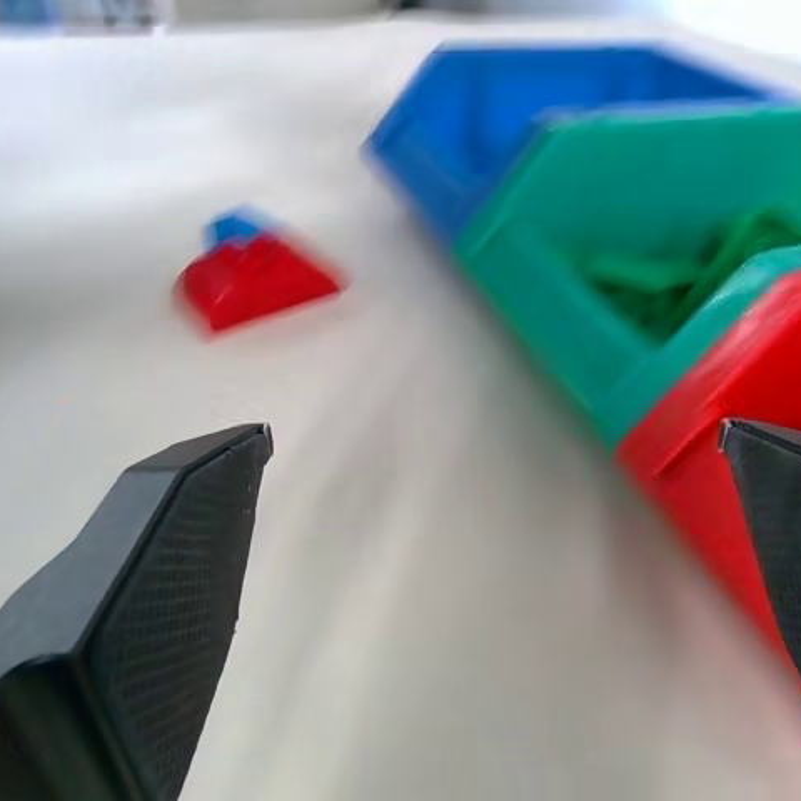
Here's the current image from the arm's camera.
Teleop here, how wide is the red brick at <256, 279> so I can set the jaws? In cm, please. Tell me briefly. Answer: I'd say 3.2 cm.
Can you estimate how long the red brick at <256, 279> is? In cm, please. Tell me briefly. Answer: Looks like 5.6 cm.
